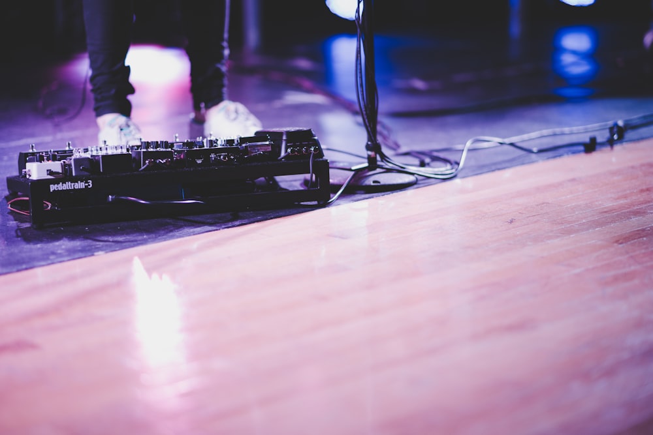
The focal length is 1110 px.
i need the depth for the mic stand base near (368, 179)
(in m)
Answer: It's about 2.286 m away.
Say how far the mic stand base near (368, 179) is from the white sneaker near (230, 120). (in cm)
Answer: The distance is about 35.6 cm.
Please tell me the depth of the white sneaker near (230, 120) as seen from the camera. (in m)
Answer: 2.427 m.
